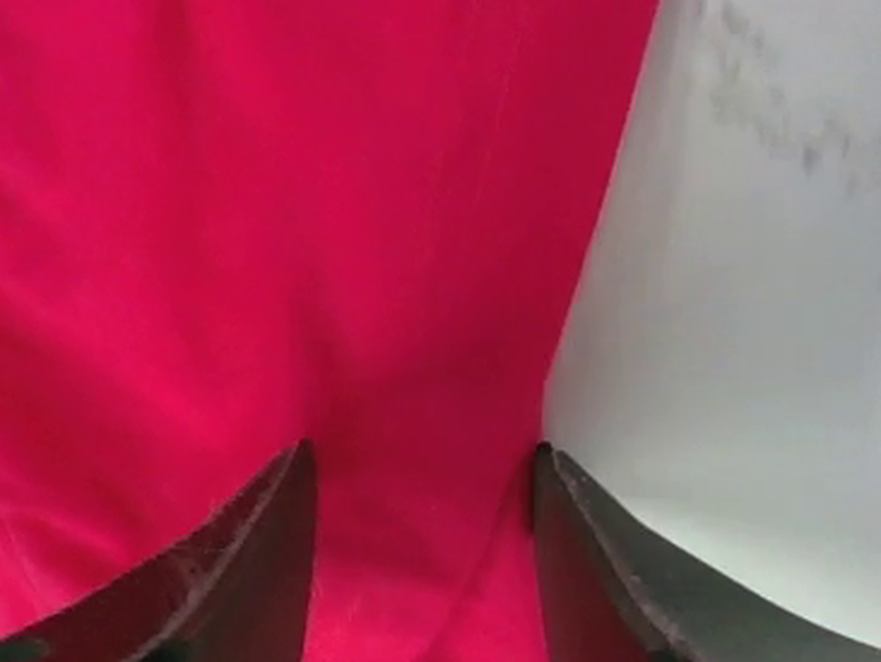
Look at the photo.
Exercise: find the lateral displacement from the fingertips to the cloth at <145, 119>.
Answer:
left 0.045 metres
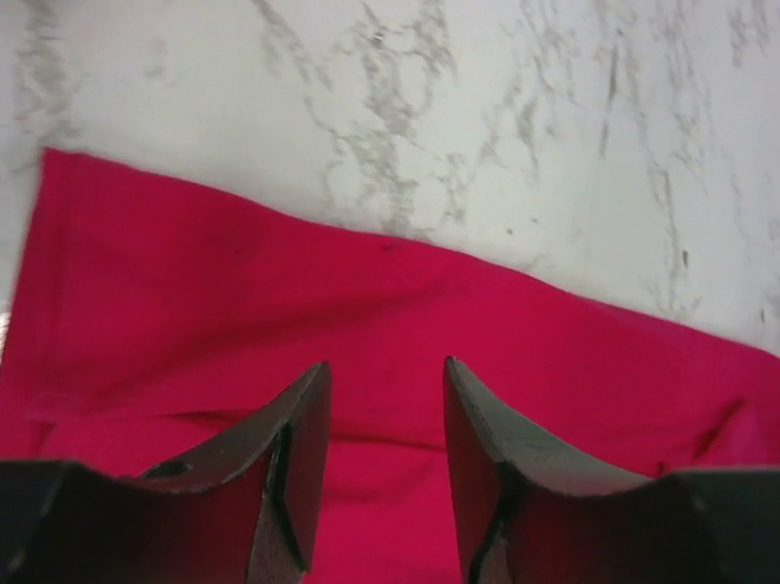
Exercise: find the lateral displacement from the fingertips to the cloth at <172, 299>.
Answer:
left 0.096 metres
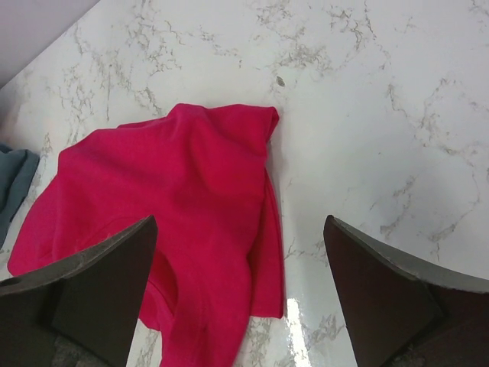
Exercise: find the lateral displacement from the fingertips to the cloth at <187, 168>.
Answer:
left 0.041 metres
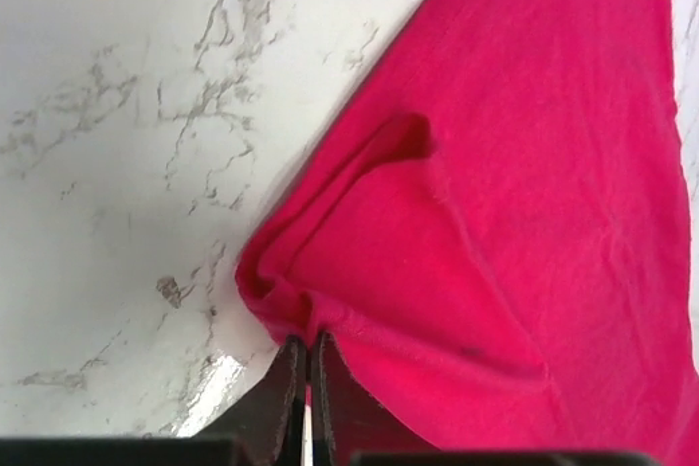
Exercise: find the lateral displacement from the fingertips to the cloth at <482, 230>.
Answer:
right 0.079 metres
